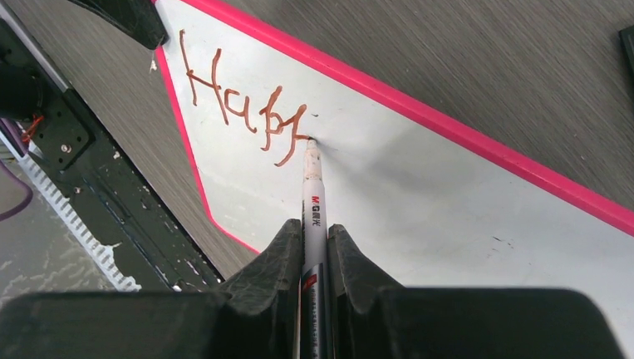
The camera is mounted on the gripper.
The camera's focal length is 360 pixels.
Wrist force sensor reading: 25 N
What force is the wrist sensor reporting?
The wrist force sensor reports 25 N.

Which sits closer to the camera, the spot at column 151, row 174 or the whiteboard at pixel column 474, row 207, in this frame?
The whiteboard at pixel column 474, row 207

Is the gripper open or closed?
Closed around a marker

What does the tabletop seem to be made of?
Wood or wood-look laminate

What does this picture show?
A robot gripper holds a marker against a white board with a pinkish-red edge, where a word has been handwritten in reddish-brown ink.

